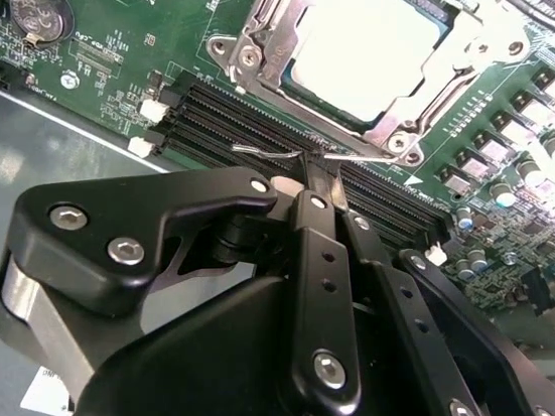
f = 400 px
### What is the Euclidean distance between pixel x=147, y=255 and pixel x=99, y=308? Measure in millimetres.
12 mm.

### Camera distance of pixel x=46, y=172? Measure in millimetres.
160 mm.

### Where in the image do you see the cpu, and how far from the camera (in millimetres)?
x=365, y=44, 138 mm

